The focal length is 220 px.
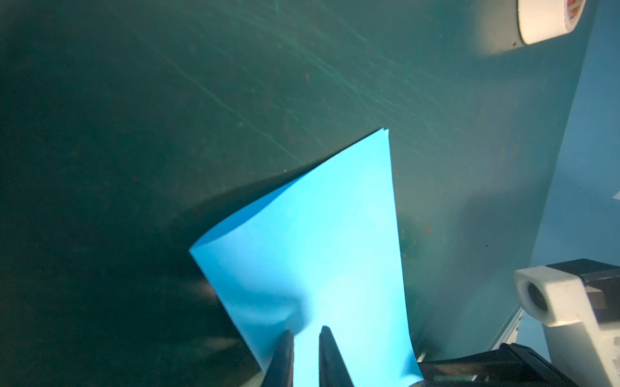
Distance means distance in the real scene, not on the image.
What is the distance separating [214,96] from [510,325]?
0.655m

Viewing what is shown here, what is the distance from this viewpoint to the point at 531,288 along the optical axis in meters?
0.156

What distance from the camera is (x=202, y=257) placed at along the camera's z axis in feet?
0.223

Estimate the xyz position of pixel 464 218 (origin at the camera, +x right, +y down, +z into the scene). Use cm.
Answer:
(13.7, 1.3, 18.8)

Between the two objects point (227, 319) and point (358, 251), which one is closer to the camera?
point (227, 319)

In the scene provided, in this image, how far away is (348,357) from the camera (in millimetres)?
124

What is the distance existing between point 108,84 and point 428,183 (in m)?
0.154

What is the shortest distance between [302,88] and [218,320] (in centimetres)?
8.2

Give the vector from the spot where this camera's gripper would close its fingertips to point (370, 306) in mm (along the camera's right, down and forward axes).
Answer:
(38, 7, 35)

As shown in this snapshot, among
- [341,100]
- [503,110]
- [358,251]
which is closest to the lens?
[341,100]

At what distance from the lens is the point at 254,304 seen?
0.082 m

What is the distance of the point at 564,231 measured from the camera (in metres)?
0.411

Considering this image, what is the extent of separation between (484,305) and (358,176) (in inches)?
12.79

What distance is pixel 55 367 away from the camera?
54 mm

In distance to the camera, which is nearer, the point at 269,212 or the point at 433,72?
the point at 269,212

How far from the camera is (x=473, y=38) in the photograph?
0.137m

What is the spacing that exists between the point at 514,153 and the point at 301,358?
0.289m

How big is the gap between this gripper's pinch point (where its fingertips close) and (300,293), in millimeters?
14

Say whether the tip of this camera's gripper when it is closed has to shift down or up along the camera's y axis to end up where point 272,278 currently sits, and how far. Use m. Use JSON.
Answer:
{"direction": "up", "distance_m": 0.023}

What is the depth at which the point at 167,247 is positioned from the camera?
2.46 inches

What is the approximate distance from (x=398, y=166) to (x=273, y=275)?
85 millimetres

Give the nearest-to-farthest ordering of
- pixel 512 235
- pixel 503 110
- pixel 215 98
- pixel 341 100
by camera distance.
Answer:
pixel 215 98, pixel 341 100, pixel 503 110, pixel 512 235

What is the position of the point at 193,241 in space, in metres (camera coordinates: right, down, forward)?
(-0.035, 0.011, 0.066)

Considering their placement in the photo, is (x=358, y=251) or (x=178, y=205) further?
(x=358, y=251)

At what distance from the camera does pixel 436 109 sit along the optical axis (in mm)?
129

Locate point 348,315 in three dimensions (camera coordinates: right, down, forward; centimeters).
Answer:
(2.2, 5.7, 11.7)

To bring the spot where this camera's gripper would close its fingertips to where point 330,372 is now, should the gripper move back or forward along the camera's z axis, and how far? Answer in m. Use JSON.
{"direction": "back", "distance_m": 0.028}
